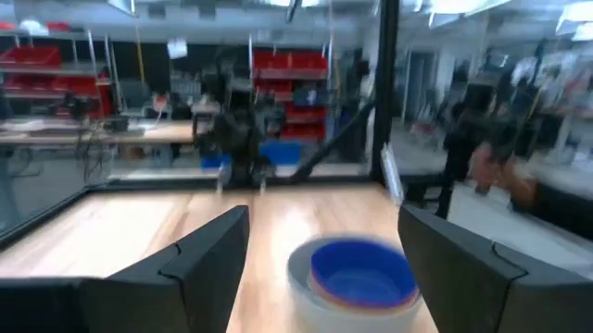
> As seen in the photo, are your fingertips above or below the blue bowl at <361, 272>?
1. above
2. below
1.
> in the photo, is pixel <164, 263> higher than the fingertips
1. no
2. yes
1.
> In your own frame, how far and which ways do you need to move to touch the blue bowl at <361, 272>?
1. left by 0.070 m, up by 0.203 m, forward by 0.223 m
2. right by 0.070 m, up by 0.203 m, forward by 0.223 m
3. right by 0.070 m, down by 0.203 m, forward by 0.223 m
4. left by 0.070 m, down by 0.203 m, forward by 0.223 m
3.
